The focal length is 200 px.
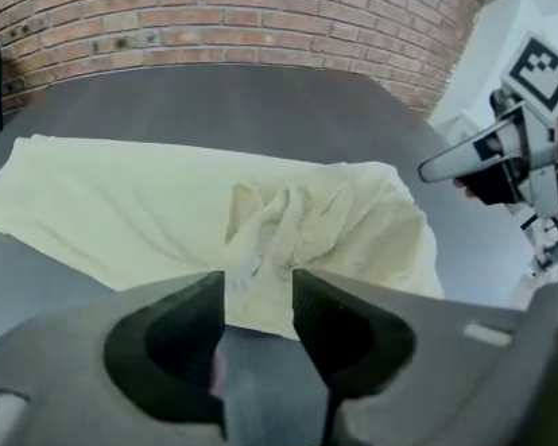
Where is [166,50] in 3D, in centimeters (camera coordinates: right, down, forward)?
(-33.5, -49.8, 40.7)

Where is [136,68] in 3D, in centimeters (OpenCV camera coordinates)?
(-44.1, -45.8, 41.7)

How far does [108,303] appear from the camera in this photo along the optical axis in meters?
0.056

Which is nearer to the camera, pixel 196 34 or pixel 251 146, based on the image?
pixel 251 146

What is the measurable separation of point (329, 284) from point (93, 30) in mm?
796

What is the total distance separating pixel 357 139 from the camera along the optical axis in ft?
1.217

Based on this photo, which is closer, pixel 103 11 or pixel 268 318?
pixel 268 318

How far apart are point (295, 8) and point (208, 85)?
1.255ft

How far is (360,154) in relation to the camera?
0.345m

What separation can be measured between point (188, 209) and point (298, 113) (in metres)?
0.308

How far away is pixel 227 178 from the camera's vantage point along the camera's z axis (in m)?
0.251

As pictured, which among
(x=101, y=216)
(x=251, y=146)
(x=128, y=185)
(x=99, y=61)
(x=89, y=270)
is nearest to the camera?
(x=89, y=270)

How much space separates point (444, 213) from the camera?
301 millimetres

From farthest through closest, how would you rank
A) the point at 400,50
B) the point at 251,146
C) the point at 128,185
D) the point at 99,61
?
the point at 400,50, the point at 99,61, the point at 251,146, the point at 128,185

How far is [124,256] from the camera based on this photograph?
0.595 ft

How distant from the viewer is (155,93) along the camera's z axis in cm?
35.3

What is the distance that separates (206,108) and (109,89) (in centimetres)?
30.4

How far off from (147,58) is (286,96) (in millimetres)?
458

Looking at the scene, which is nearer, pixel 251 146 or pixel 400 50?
pixel 251 146

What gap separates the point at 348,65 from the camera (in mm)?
607

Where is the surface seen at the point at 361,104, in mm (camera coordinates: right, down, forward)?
(235, -312, 475)

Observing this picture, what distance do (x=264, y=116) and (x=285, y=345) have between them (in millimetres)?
367

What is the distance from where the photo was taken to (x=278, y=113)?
37.4 cm
